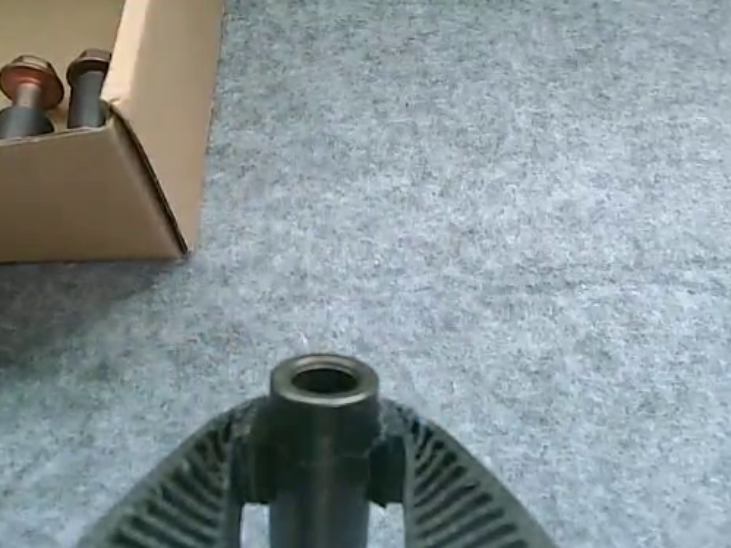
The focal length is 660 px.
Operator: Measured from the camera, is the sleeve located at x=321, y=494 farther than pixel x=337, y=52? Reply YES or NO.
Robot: NO
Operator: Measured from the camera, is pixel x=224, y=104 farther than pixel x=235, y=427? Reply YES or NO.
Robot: YES
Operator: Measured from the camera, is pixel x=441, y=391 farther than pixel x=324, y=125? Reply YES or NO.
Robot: NO
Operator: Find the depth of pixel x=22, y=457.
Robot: 6.8in
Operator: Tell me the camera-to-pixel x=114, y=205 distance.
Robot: 6.9in
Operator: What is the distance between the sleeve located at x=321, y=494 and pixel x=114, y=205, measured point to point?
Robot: 4.1in
